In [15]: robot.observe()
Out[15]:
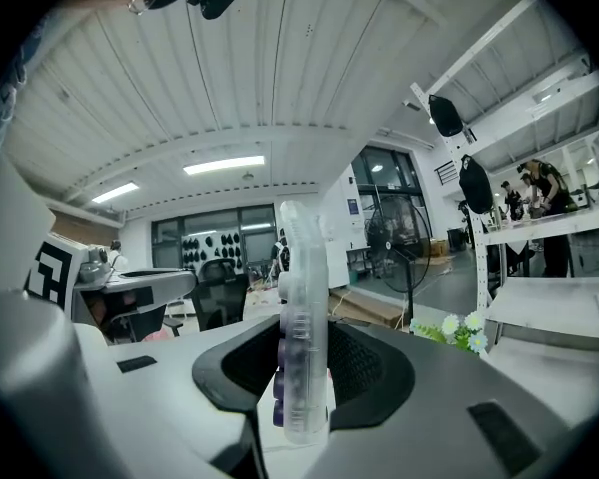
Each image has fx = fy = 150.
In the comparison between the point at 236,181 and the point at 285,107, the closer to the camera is the point at 285,107.
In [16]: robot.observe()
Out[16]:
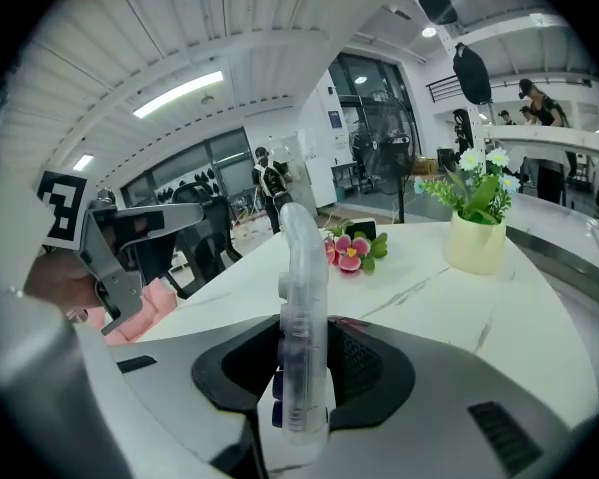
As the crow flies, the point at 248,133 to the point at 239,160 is 63 centimetres.
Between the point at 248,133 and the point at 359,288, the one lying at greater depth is the point at 248,133.
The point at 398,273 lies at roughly 22 centimetres from the camera.
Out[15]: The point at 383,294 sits 212 centimetres from the camera.
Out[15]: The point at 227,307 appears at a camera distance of 102 centimetres.
